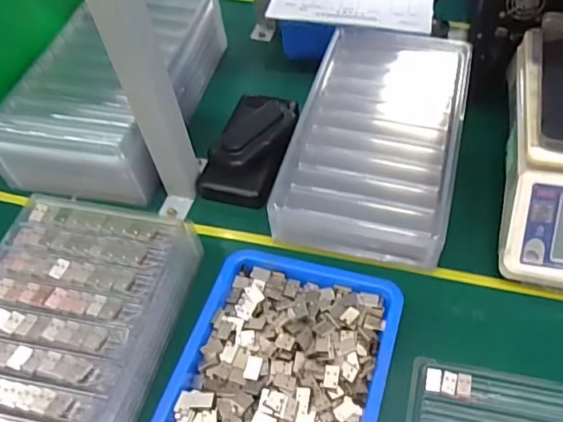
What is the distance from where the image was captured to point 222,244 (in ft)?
1.774

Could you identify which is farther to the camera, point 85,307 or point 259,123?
point 259,123

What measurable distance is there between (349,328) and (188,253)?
0.171 m

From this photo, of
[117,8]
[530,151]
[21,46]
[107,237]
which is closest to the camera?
[117,8]

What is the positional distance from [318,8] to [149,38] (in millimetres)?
312

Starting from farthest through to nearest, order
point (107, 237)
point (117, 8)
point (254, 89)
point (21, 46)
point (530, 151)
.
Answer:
point (254, 89) > point (21, 46) > point (107, 237) > point (530, 151) > point (117, 8)

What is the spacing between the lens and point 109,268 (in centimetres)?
47.2

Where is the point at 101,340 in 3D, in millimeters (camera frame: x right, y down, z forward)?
(-147, 108, 429)

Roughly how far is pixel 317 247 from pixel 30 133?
33.3cm

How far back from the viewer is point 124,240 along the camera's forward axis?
49.3 centimetres

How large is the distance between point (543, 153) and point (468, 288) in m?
0.141

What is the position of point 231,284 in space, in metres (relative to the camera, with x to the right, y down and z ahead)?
(-0.046, 0.070, 0.486)

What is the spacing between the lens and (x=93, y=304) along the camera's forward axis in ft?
1.478

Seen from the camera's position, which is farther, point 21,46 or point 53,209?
point 21,46

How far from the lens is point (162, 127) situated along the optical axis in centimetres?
50.3

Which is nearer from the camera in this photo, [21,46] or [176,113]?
[176,113]

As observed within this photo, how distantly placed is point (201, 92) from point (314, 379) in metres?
0.413

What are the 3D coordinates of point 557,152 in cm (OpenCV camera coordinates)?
(24.7, -5.2, 44.0)

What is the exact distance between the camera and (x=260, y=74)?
733 millimetres

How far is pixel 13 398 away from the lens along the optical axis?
0.402 metres

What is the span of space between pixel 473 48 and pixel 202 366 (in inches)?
18.88

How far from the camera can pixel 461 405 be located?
1.330ft

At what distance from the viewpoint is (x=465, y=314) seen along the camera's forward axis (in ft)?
1.524
